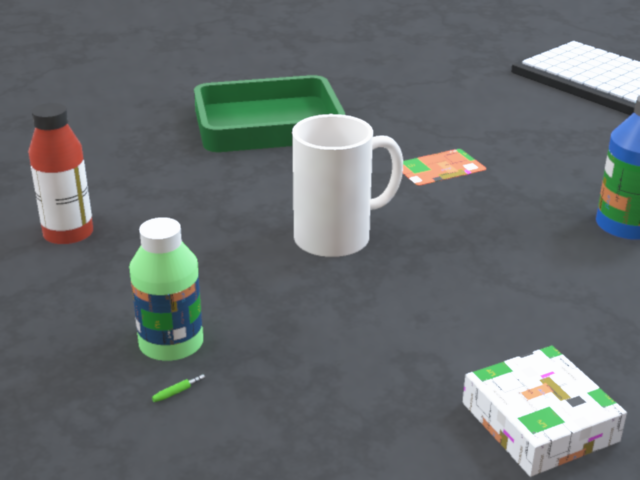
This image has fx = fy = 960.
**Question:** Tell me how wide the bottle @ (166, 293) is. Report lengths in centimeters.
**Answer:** 5.1 cm

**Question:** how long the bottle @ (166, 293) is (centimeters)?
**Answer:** 11.3 cm

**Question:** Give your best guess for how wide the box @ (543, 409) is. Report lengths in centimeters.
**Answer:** 8.7 cm

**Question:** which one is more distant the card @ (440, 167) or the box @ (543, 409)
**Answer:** The card

